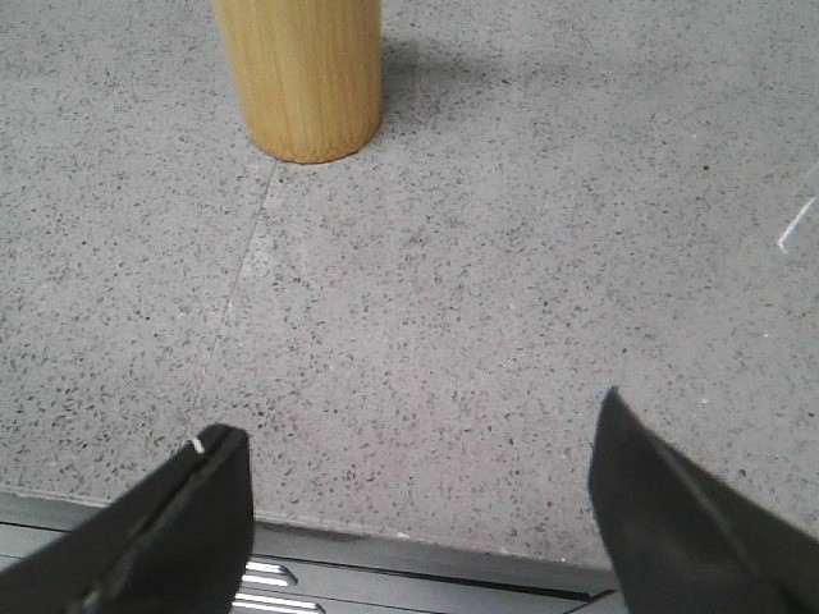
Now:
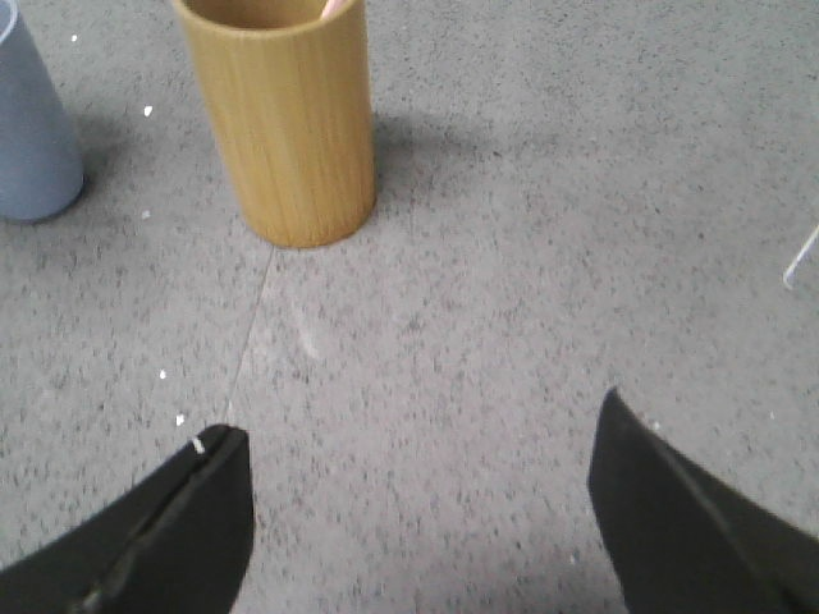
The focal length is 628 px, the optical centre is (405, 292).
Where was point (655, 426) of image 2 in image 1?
[652, 341]
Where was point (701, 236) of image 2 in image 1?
[707, 167]
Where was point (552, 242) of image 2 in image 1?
[558, 167]
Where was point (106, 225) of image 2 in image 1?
[108, 133]
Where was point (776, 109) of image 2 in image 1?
[786, 52]
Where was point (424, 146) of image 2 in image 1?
[432, 71]
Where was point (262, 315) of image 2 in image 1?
[264, 222]
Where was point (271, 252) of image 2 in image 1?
[275, 165]
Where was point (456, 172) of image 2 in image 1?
[463, 96]
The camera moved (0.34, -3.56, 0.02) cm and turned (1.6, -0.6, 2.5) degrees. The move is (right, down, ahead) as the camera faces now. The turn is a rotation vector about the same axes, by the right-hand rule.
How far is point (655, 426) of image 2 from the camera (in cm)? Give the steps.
Same point in image 1: (652, 341)
Lens distortion: small
With the camera's turn undone = (652, 341) rotated by (-1.6, 0.6, -2.5) degrees = (663, 348)
Disparity in y = 348 - 426 = -78 px
Pixels from centre = 348 - 292 = 56 px
Depth = (focal length * move down - pixels from centre * move ahead) / disparity = (628 * (-3.56) - 56 * 0.02) / (-78) = (-2235.68 - 1.12) / (-78) = -2236.8 / (-78) = 28.7 cm
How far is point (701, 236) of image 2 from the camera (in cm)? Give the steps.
Same point in image 1: (707, 167)
Lens distortion: small
With the camera's turn undone = (707, 167) rotated by (-1.6, 0.6, -2.5) degrees = (708, 171)
Disparity in y = 171 - 236 = -65 px
Pixels from centre = 171 - 292 = -121 px
Depth = (focal length * move down - pixels from centre * move ahead) / disparity = (628 * (-3.56) - (-121) * 0.02) / (-65) = (-2235.68 - (-2.42)) / (-65) = -2233.26 / (-65) = 34.4 cm
